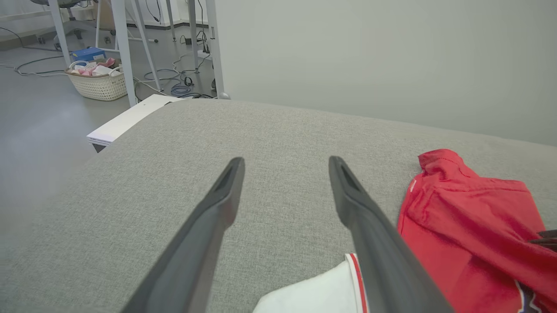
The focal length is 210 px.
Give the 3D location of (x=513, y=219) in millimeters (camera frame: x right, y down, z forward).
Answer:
(275, 83, 233)

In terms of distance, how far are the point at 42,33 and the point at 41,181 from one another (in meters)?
2.265

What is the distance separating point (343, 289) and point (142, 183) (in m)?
0.263

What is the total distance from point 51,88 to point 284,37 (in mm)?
1585

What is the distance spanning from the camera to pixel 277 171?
29.5cm

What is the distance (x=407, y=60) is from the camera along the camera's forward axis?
0.554 m

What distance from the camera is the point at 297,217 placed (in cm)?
24.2

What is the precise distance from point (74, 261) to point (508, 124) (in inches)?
37.78

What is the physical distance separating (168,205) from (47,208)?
150mm

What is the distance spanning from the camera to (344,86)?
0.638 m

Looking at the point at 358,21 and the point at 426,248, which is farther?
the point at 358,21

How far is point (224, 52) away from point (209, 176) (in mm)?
526

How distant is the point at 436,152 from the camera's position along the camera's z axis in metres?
0.288

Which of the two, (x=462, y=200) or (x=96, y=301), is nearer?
(x=96, y=301)

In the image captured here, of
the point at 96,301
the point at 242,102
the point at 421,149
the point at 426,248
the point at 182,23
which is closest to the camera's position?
the point at 96,301

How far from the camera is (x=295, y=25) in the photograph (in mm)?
573

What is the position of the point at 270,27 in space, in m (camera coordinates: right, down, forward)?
(-0.021, -0.341, 0.592)

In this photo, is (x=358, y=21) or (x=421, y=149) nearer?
(x=421, y=149)

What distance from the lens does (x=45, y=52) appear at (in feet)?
5.799

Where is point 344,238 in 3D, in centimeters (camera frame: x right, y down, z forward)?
(7.1, 9.6, 22.4)

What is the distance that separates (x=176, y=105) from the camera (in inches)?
18.36

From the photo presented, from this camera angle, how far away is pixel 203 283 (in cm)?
6.0

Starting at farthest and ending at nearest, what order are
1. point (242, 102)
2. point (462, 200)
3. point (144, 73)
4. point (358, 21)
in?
point (144, 73), point (358, 21), point (242, 102), point (462, 200)
